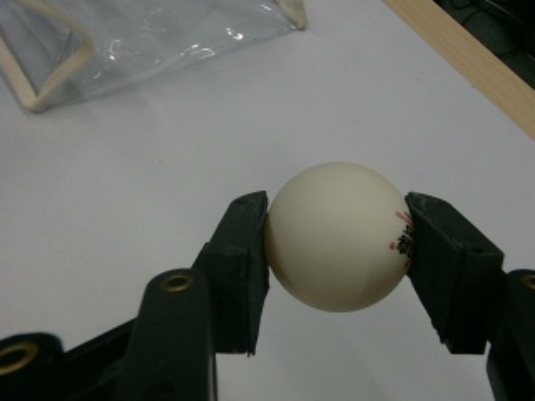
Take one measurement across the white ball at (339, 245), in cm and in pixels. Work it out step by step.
Physical size ≈ 3.7 cm
Opposite edges: (339, 162), (339, 311)
Size in the image = 311 - 162 = 149 px
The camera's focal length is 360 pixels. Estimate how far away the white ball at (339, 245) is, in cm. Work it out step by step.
Distance = focal length · physical size / size in the image = 360 · 3.7 / 149 = 8.9 cm
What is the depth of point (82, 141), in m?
0.257
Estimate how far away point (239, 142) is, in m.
0.281
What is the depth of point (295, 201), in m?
0.089
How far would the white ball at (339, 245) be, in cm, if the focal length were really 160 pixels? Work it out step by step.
Distance = focal length · physical size / size in the image = 160 · 3.7 / 149 = 4.0 cm
